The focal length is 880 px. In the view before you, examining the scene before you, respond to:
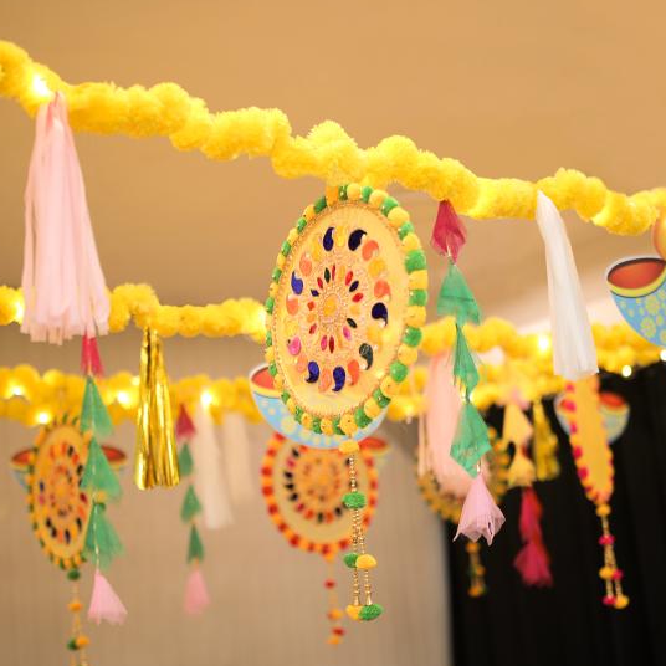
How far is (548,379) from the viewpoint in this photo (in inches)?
158

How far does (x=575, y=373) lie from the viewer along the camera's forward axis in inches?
85.8

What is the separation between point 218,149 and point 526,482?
232cm

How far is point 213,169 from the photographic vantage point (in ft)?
12.1

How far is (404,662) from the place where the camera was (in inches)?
233

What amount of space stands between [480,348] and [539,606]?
2594 mm

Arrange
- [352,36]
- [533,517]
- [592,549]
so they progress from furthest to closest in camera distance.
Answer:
[592,549], [533,517], [352,36]

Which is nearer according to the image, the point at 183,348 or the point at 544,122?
the point at 544,122

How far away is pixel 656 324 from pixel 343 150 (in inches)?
46.9

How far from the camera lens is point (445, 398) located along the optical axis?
3.32m

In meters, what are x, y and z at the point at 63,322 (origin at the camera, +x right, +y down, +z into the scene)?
(-0.51, -0.02, 1.67)

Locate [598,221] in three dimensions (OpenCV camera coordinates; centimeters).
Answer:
(77, -32, 256)

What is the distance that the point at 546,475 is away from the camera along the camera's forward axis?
3960 millimetres

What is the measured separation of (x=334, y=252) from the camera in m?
2.03

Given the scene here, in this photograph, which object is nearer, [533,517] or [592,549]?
[533,517]

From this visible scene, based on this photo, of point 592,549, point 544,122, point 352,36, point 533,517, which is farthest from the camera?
point 592,549

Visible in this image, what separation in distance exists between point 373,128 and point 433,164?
4.18 ft

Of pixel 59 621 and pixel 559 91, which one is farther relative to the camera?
pixel 59 621

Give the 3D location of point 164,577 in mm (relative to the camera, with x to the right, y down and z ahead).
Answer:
(-1002, 1453, 5230)

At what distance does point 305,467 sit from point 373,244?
8.00ft

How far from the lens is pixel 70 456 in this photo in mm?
3434

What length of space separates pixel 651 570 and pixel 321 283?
3511 millimetres

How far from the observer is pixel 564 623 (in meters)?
5.27
